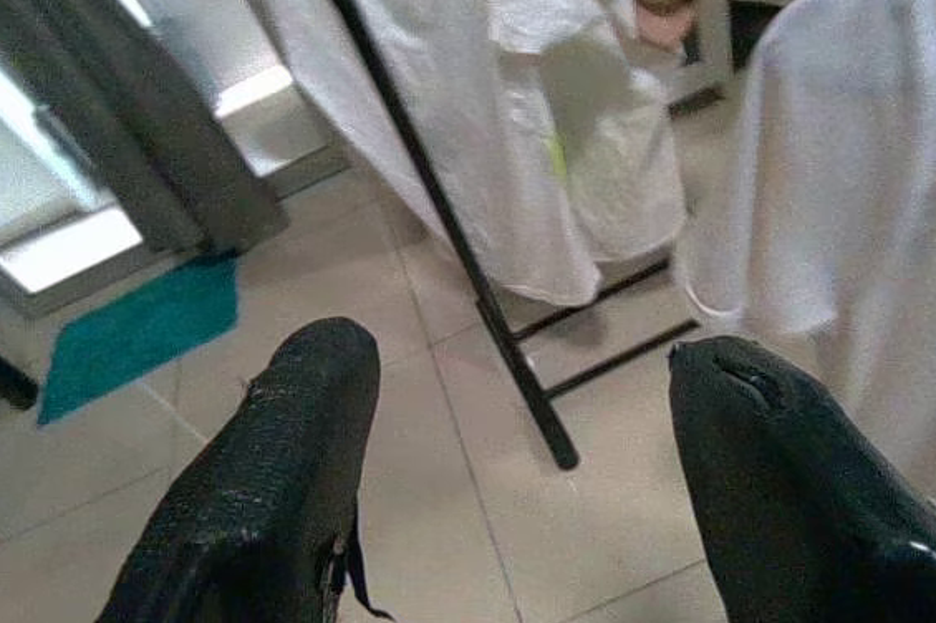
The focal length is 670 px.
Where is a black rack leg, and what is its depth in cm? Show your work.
Pixel: (557, 441)
Edges: (488, 306), (572, 468)
Apparent size = sqrt((572 - 488)**2 + (468 - 306)**2) = 182 px
Physical size ~ 26.0 cm
Depth = focal length * physical size / apparent size = 670 * 26.0 / 182 = 95.7 cm
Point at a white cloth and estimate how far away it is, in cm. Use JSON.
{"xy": [845, 231], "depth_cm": 29.1}
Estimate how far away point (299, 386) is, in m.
0.076
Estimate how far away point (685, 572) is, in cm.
83.1
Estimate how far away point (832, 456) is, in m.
0.066
